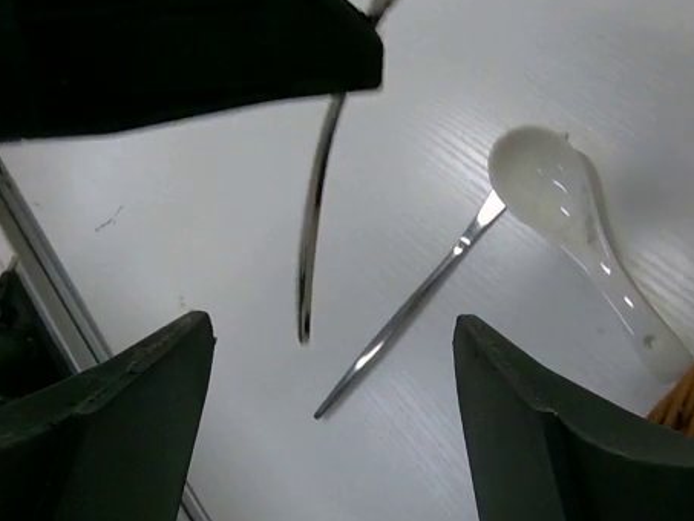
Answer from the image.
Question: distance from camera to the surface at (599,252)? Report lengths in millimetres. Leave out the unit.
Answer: 285

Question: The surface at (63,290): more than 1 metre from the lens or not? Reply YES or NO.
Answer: NO

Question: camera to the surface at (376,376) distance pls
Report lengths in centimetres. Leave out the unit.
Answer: 35.2

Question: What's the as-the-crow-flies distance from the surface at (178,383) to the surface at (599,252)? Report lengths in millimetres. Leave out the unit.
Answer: 227

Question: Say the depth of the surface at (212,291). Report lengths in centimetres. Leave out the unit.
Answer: 43.7

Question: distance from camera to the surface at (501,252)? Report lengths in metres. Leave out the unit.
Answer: 0.318

